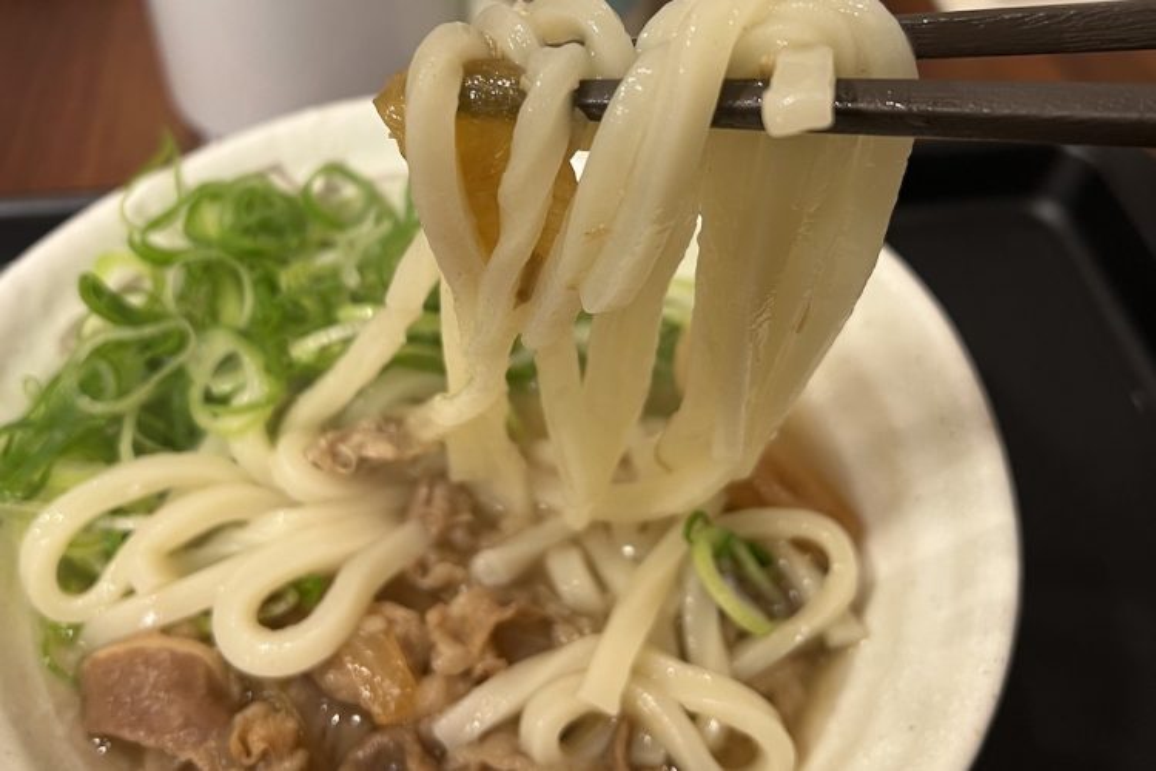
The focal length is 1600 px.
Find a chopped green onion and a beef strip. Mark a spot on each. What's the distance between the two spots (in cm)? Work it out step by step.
Chopped green onion: at (714, 579), depth ~ 25.0 cm
Beef strip: at (366, 446), depth ~ 25.6 cm
Difference in the image plane ~ 5.9 cm
Depth difference = 25.6 - 25.0 = 0.6 cm
Straight-line distance = sqrt(difference in the image plane**2 + depth difference**2) = sqrt(5.9**2 + 0.6**2) = 5.9 cm
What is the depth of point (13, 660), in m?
0.237
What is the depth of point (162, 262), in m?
0.273
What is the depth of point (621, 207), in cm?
19.9
